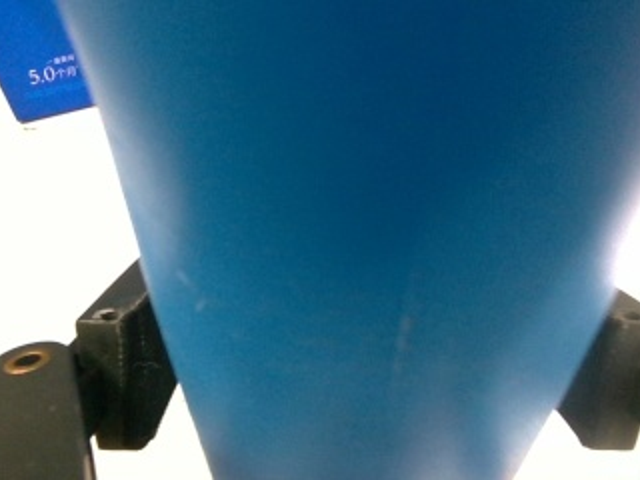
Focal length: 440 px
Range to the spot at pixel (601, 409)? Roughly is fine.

Its depth is about 7 centimetres.

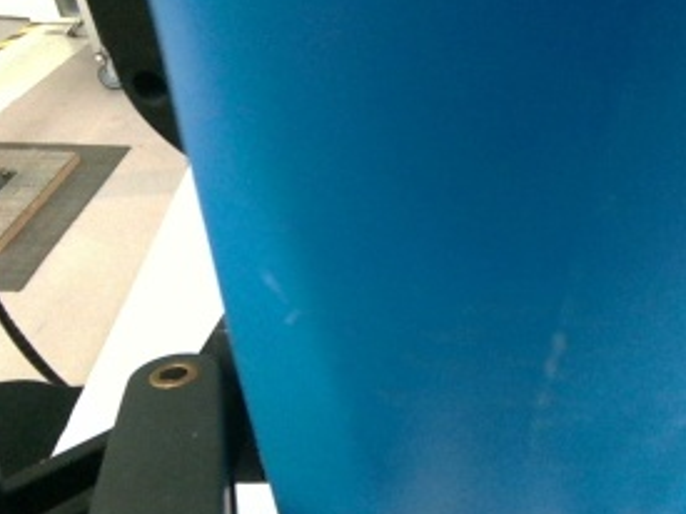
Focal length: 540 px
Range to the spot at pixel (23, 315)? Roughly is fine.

Its depth is about 121 centimetres.

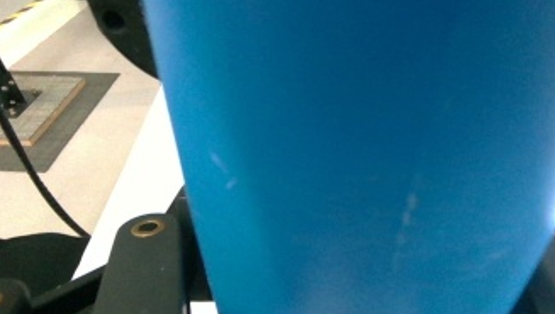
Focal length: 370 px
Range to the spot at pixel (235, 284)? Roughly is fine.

Its depth is about 7 centimetres.

